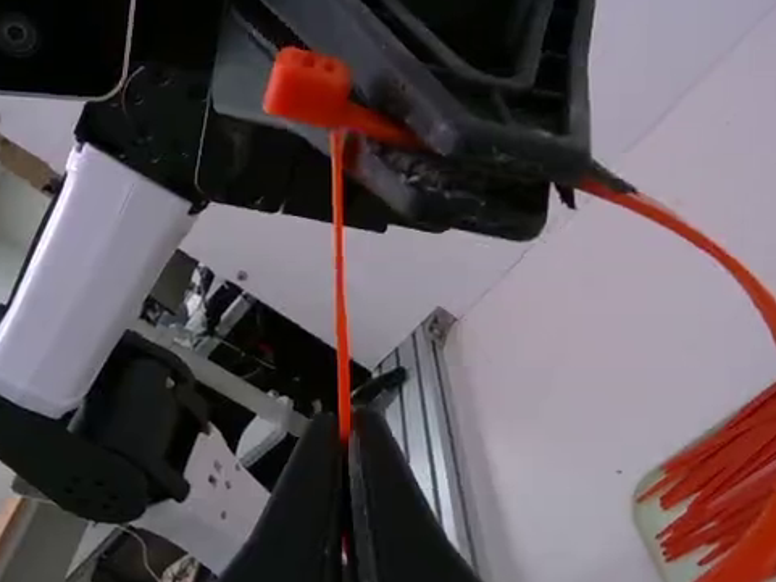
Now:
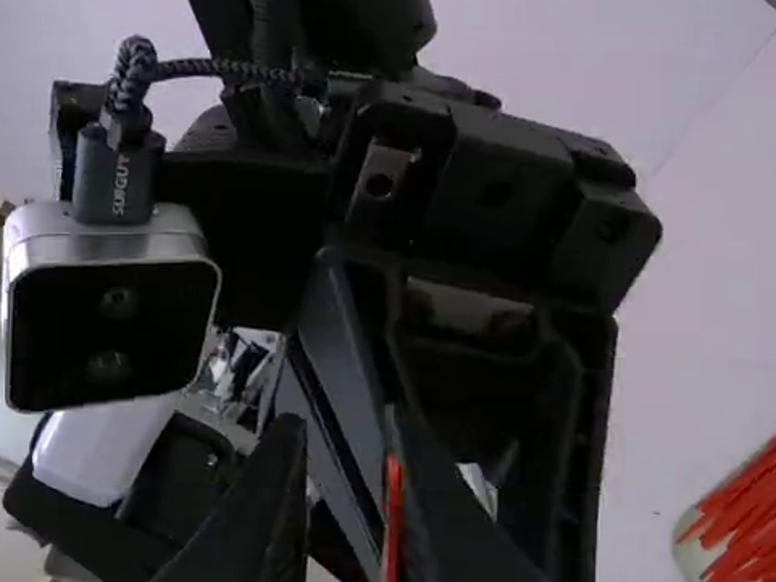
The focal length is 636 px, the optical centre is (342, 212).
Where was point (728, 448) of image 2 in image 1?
[699, 412]
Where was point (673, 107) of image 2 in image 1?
[677, 61]
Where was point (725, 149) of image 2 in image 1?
[726, 108]
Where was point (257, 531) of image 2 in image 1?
on the gripper
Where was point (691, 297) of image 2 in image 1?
[676, 258]
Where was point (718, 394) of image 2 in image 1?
[695, 357]
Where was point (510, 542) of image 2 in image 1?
on the gripper
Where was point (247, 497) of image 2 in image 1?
on the gripper
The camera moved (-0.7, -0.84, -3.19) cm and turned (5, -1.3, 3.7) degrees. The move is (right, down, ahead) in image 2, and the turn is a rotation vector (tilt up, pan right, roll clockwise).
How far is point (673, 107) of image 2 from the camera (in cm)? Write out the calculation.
In image 1: (677, 61)
Lens distortion: small
Without the rotation = (677, 61) rotated by (-5, 1.3, -3.7) degrees = (681, 96)
Shift in y = 96 − 107 = -11 px
Pixels from centre = 96 − 212 = -116 px
Depth = (focal length × move down − pixels from centre × move ahead) / shift = (636 × (-0.84) − (-116) × (-3.19)) / (-11) = (-534.24 − 370.04) / (-11) = -904.28 / (-11) = 82.2 cm
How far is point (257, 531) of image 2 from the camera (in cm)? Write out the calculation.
In image 1: it moves with the camera, so can't triangulate
Depth ≈ 6.1 cm
